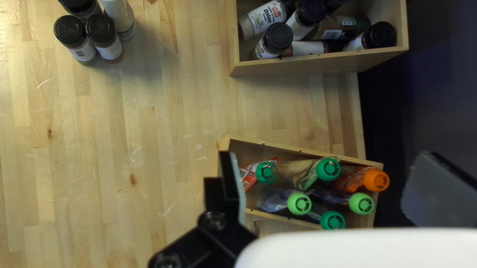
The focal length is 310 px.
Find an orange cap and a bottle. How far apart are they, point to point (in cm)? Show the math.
Orange cap: at (376, 179), depth ≈ 45.0 cm
Bottle: at (68, 30), depth ≈ 47.9 cm
Offset across the image ≈ 50.4 cm
Depth offset = 47.9 - 45.0 = 2.9 cm
Distance = sqrt(offset across the image^2 + depth offset^2) = sqrt(50.4^2 + 2.9^2) = 50.5 cm
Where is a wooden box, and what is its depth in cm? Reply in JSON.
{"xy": [376, 55], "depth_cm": 52.2}
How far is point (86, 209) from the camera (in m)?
0.581
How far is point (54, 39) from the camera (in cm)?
58.2
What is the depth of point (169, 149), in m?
0.597
